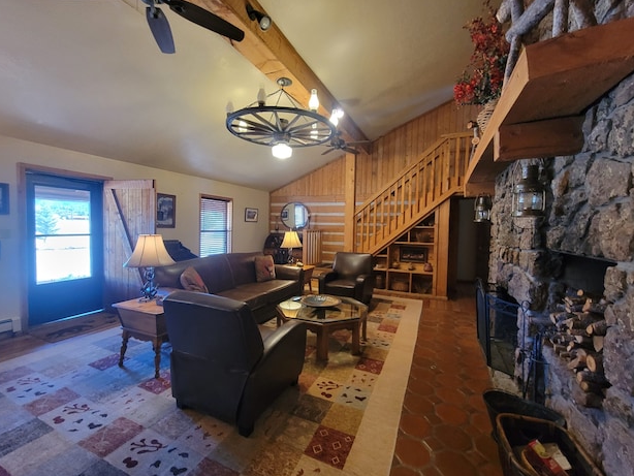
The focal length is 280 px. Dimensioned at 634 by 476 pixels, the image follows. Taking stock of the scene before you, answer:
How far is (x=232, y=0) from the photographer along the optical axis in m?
2.04

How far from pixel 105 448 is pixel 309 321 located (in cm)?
167

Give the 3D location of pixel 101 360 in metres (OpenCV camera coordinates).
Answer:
(-2.12, 1.21, 2.75)

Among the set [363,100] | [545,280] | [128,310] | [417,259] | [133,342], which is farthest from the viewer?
[417,259]

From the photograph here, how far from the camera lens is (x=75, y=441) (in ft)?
5.77

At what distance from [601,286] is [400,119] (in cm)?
503

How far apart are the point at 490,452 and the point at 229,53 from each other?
400 cm

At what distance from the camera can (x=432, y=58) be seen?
3.81m

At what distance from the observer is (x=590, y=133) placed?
4.27ft

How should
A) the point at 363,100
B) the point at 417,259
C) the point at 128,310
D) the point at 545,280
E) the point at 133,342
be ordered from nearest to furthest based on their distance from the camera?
the point at 545,280
the point at 128,310
the point at 133,342
the point at 363,100
the point at 417,259

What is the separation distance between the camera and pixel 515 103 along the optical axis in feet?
3.98

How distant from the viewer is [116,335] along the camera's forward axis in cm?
337

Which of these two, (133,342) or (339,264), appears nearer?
(133,342)

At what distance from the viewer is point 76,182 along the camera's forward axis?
394cm

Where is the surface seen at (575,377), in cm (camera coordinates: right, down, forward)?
(128, 69, 134)

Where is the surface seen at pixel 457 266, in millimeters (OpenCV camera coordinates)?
(3499, 716, 6765)

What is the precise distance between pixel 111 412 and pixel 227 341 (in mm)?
1147

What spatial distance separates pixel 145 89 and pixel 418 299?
5148mm

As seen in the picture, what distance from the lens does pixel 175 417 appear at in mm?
1975

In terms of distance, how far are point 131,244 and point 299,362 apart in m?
3.23

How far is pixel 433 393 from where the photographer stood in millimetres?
2276

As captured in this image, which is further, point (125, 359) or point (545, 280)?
point (125, 359)

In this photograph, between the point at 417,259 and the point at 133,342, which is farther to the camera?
the point at 417,259
